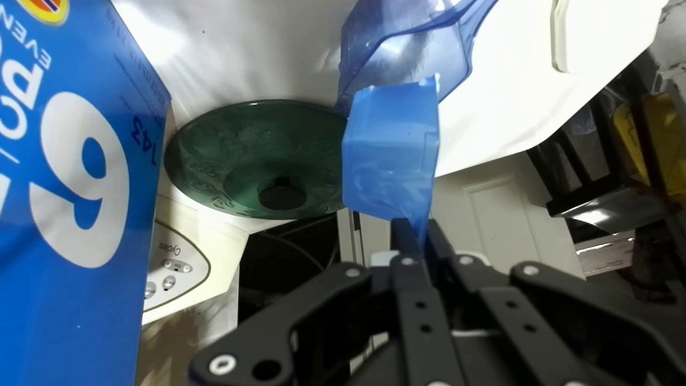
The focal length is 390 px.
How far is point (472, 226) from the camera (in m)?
1.47
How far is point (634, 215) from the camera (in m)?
1.39
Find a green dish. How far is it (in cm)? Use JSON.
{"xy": [252, 144], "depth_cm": 36.8}
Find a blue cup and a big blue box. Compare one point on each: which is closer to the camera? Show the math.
Blue cup: pixel (417, 58), depth ≈ 22.8 cm
Big blue box: pixel (69, 214), depth ≈ 18.2 cm
Depths: 18.2 < 22.8
Closer to the camera: big blue box
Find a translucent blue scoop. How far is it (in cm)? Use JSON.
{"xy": [391, 155], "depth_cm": 16.0}
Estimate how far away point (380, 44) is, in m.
0.21
